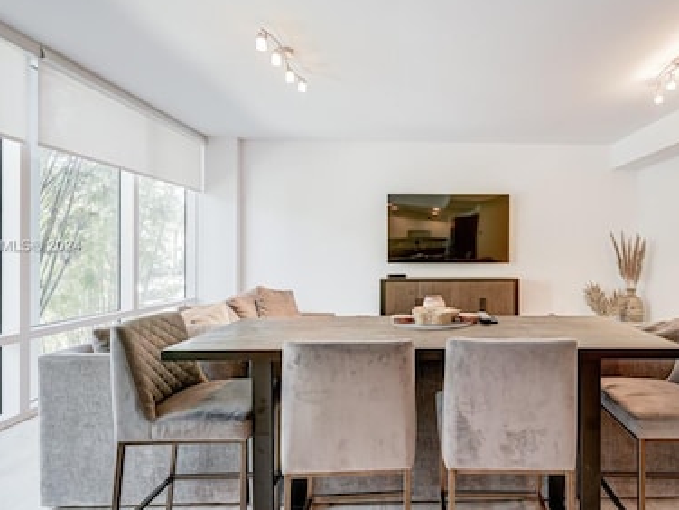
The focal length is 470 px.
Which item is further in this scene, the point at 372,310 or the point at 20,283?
the point at 372,310

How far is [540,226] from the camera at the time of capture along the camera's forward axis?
5.77 m

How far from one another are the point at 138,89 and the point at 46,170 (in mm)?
1023

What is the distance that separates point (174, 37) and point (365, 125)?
7.90 ft

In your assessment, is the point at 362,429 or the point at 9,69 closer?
the point at 362,429

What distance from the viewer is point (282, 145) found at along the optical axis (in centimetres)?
623

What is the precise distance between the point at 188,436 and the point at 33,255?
267cm

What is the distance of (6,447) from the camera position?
339cm

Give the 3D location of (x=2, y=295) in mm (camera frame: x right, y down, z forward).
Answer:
(-2275, 279, 3810)

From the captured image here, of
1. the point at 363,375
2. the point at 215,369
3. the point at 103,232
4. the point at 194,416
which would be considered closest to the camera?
the point at 363,375

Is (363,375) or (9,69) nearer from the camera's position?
(363,375)

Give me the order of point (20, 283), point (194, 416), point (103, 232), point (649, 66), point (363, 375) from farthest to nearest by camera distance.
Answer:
point (103, 232) → point (20, 283) → point (649, 66) → point (194, 416) → point (363, 375)

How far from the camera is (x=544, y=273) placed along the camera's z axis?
5750 millimetres

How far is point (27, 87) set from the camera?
12.6ft

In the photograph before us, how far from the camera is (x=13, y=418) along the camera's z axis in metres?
3.79

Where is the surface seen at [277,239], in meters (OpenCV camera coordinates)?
(-0.71, -0.20, 6.25)

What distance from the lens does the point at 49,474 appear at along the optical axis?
2567 millimetres

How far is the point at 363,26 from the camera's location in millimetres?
2913

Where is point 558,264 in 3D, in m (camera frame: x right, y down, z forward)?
(2.90, 0.13, 5.73)

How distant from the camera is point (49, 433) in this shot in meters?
2.55

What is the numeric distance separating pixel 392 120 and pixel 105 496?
13.0 feet

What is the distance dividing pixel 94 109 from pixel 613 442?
14.9ft

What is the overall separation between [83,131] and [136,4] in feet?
5.44
